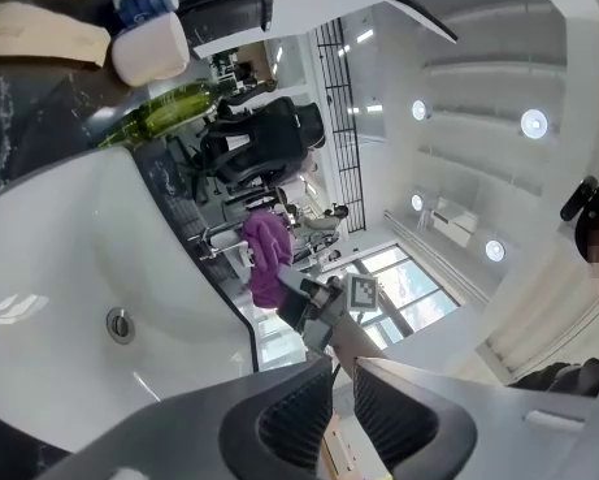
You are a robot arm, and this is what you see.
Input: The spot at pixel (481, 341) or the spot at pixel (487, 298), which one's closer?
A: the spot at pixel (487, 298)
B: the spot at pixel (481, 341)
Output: B
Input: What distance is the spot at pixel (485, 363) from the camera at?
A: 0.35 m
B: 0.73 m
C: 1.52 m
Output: C
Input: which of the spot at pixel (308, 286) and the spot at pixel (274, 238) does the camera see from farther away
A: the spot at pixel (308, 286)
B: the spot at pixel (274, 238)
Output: B
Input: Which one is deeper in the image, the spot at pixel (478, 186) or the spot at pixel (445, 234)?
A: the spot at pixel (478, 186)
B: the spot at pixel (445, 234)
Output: B
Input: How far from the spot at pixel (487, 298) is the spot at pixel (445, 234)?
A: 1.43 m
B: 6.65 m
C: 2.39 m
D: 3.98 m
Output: C
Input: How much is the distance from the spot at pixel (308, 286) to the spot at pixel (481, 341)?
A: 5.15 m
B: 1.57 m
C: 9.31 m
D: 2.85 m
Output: D
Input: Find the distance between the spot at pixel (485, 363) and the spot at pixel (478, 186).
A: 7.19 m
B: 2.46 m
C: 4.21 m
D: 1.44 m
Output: C
